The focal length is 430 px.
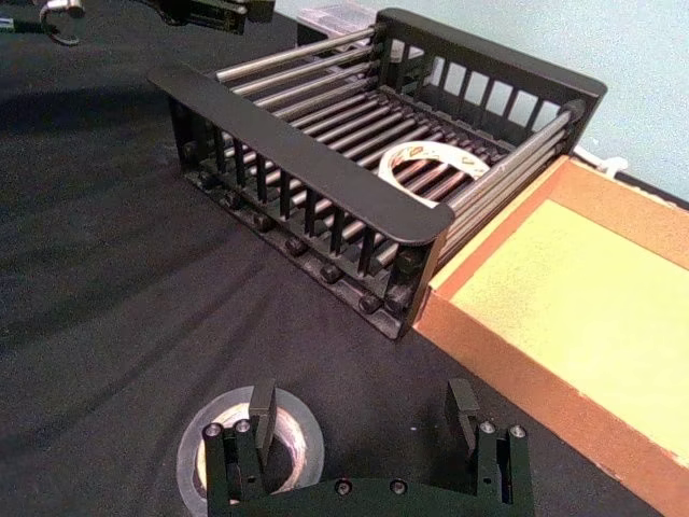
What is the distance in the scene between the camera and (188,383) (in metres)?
0.21

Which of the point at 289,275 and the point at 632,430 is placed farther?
the point at 289,275

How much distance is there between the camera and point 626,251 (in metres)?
0.32

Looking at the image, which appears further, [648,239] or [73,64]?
[73,64]

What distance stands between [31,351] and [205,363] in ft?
0.30

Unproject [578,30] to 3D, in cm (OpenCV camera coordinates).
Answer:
(21.2, -21.5, 38.4)

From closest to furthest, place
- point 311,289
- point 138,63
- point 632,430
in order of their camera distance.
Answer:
1. point 632,430
2. point 311,289
3. point 138,63

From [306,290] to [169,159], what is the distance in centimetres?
18.0

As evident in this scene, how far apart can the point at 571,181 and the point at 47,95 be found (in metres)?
0.48

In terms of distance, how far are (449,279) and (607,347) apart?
0.362 feet

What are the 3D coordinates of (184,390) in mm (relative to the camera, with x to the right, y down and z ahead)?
(-82, 63, 213)

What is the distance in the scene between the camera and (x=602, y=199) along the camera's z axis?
330 millimetres

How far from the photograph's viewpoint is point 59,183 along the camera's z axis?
1.036ft

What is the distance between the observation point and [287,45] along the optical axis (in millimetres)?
547

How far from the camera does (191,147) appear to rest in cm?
31.6

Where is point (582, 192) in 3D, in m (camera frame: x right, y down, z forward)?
(0.189, -0.058, 0.337)

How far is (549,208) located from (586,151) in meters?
0.13

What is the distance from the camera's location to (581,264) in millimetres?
305

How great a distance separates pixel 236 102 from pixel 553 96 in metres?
0.24

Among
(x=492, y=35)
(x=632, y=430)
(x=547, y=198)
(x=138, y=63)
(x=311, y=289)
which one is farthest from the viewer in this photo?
(x=138, y=63)

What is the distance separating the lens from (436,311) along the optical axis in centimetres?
23.0

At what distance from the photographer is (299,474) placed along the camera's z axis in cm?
16.8

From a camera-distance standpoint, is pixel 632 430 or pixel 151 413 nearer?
pixel 632 430
